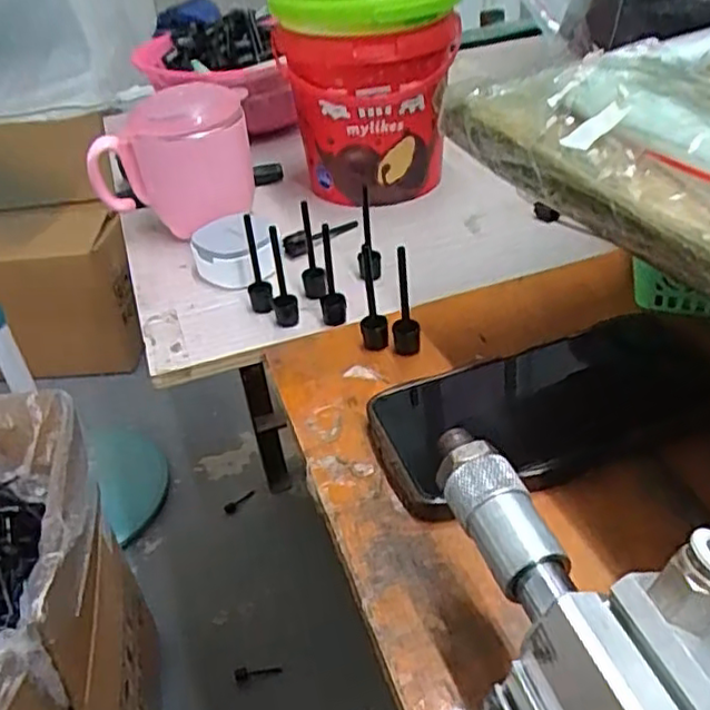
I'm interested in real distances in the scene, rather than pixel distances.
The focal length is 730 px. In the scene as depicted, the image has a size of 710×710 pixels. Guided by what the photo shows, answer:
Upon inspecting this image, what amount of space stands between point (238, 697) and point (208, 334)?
2.419ft

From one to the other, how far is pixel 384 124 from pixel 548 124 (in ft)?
0.78

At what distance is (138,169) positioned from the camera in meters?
0.52

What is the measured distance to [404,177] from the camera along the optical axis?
0.54m

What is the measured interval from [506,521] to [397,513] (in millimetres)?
106

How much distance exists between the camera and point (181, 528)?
1242 mm

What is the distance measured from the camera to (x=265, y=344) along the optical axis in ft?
1.41

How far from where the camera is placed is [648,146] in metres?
0.25

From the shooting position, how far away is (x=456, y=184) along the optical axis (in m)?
0.57

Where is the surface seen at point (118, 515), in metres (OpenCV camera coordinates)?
(-0.455, 0.309, 1.417)

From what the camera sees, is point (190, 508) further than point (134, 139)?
Yes

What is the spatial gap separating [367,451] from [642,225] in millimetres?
166

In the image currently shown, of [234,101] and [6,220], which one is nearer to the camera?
[234,101]

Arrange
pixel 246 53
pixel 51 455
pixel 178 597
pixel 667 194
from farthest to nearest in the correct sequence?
1. pixel 178 597
2. pixel 51 455
3. pixel 246 53
4. pixel 667 194

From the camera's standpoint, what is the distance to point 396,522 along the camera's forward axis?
0.31 m

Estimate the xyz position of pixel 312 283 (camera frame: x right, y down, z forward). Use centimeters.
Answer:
(-2.7, -4.5, 45.4)

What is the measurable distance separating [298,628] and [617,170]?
3.094 feet

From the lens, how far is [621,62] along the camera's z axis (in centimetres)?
29.6

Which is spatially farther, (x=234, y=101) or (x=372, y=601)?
(x=234, y=101)

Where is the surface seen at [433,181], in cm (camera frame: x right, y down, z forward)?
(6.1, -13.4, 56.2)

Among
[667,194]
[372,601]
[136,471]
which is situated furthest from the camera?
[136,471]

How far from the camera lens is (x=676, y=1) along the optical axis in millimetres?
404

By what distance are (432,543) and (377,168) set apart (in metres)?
0.32
